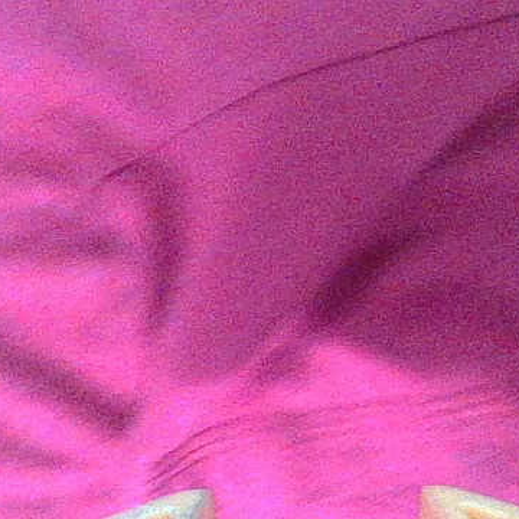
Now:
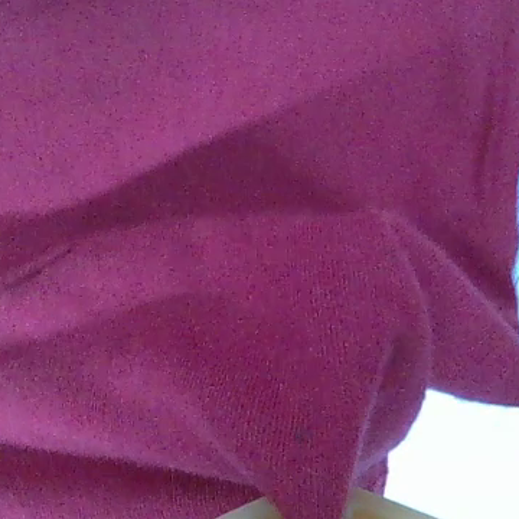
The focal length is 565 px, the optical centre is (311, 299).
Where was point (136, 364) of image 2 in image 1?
out of view
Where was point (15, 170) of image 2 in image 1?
out of view
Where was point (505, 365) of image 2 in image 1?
out of view
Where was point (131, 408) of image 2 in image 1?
out of view
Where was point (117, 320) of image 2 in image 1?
out of view
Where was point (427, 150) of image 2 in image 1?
out of view
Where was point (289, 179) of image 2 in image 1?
out of view
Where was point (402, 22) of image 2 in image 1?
out of view
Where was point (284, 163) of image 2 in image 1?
out of view
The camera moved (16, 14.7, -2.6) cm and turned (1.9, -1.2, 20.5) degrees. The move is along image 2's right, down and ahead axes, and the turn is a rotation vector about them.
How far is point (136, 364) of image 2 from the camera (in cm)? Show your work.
Match in image 1: out of view, so can't triangulate
Estimated depth: about 16.1 cm
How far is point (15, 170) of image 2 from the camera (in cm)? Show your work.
Match in image 1: out of view, so can't triangulate
Estimated depth: about 18.3 cm
